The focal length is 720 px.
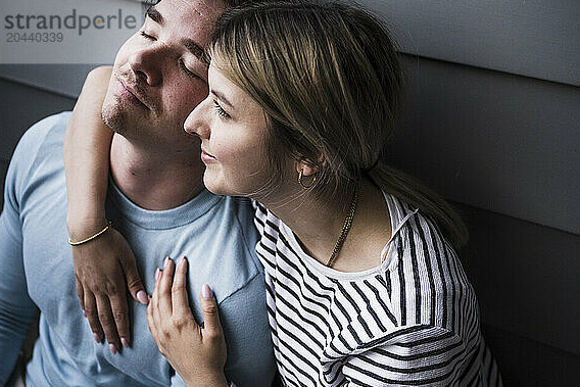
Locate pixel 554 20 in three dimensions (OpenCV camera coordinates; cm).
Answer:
(40, -26, 107)

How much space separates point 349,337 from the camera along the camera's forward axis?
3.43 feet

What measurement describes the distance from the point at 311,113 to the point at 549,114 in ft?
1.35

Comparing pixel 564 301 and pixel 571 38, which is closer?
pixel 571 38

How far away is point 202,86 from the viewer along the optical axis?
3.80 ft

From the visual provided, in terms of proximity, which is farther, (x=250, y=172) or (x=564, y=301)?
(x=564, y=301)

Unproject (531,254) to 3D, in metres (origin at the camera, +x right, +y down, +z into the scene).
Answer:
(0.42, 0.11, 1.26)

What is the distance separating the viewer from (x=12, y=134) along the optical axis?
194cm

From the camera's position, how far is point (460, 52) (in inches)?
45.9

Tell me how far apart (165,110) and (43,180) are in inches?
15.1

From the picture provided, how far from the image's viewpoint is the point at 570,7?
1.06 metres

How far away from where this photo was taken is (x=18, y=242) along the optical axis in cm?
144

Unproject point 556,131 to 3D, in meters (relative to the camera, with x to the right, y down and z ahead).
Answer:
(0.42, -0.10, 1.14)

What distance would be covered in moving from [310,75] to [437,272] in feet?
1.10

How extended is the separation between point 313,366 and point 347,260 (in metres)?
0.19

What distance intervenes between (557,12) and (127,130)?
69 cm

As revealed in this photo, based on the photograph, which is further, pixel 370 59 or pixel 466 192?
pixel 466 192

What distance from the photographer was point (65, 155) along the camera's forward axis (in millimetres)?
1327

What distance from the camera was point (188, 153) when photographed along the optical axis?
124 centimetres

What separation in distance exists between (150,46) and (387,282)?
0.52 metres

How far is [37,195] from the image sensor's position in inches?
54.7
